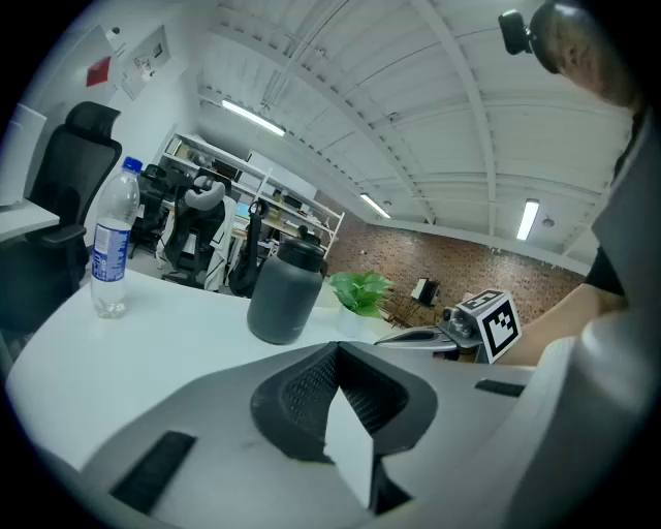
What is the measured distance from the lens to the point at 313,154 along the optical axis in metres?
3.08

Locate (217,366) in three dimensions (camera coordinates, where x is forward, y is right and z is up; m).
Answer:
(0.174, -0.174, -0.158)

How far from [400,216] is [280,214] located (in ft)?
11.32

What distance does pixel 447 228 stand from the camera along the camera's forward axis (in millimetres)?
3354

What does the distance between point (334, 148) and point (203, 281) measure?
10.452ft

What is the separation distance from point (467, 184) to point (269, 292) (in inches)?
127.14

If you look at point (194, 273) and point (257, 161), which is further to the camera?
point (257, 161)

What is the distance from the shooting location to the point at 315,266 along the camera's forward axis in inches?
12.56

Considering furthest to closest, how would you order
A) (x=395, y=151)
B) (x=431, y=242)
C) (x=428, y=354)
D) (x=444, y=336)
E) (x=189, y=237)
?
(x=431, y=242) > (x=395, y=151) > (x=189, y=237) > (x=444, y=336) > (x=428, y=354)

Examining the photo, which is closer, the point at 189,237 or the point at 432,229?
the point at 189,237

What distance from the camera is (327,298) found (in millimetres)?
3458

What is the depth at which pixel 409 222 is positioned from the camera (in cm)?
415.0

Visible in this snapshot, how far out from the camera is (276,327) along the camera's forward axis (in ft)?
0.93

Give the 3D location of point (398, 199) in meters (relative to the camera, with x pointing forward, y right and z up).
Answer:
(3.704, 1.666, 1.572)

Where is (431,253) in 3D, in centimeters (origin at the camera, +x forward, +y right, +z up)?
(355.2, 246.0, 17.8)

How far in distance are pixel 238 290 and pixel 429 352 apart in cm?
139.6

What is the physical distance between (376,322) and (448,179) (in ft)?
10.15

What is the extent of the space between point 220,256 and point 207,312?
1.11 meters

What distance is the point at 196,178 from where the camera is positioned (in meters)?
0.89

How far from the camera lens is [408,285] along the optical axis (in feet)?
12.16

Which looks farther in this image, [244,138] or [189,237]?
[244,138]

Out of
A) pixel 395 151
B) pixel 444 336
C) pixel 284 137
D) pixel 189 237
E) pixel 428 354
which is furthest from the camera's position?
pixel 284 137

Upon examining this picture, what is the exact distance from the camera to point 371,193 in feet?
13.27
